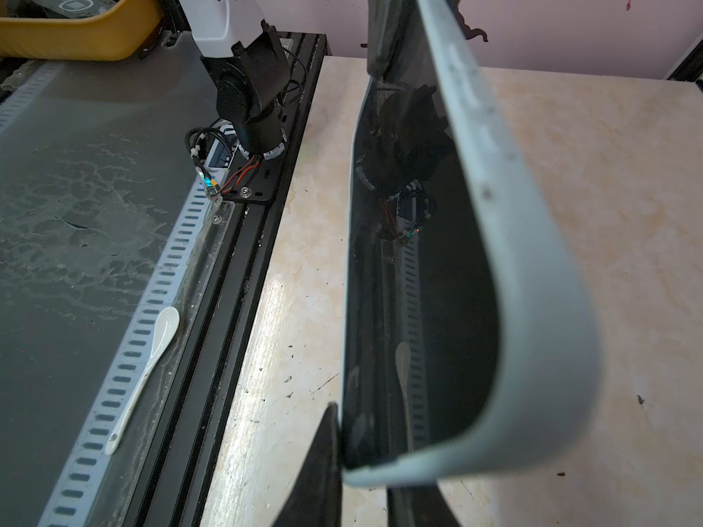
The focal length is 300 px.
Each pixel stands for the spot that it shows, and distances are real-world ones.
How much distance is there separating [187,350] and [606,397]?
43.7 cm

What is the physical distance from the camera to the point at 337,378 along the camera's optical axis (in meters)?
0.309

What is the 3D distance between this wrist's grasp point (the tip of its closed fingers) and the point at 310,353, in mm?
234

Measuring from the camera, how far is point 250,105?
347mm

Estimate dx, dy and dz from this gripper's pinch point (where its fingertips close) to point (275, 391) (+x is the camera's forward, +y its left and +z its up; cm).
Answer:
(21.0, 8.1, -7.2)

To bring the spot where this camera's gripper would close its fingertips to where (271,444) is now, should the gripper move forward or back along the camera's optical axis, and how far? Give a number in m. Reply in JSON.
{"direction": "forward", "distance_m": 0.190}

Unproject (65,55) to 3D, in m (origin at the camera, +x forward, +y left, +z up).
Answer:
(0.539, 0.508, 0.347)

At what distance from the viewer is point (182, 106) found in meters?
0.500

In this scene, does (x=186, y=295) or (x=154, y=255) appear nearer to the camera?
(x=186, y=295)

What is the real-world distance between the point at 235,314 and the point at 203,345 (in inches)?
1.71

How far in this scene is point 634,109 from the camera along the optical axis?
48.4 cm

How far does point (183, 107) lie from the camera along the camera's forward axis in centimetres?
49.9

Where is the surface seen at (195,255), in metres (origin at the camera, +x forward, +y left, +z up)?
(0.373, 0.190, 0.010)

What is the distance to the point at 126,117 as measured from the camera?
1.609 ft

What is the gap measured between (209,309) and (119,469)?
0.148 metres

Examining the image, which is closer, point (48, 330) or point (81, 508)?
point (81, 508)

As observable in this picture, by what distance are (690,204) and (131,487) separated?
732 millimetres

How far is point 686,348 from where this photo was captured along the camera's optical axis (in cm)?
31.0

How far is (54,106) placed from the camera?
19.93 inches

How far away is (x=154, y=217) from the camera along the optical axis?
0.400 meters

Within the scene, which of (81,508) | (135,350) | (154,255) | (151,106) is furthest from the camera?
(151,106)

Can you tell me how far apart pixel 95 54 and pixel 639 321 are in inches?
35.70

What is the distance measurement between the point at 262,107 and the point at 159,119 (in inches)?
9.88

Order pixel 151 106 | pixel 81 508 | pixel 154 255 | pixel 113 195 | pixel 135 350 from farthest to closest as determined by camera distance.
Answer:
pixel 151 106
pixel 113 195
pixel 154 255
pixel 135 350
pixel 81 508

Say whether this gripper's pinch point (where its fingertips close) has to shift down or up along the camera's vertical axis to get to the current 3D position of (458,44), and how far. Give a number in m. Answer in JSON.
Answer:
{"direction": "up", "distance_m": 0.090}

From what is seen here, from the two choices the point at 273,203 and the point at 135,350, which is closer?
the point at 135,350

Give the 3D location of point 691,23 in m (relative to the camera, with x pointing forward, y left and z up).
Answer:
(0.495, -0.624, 0.410)
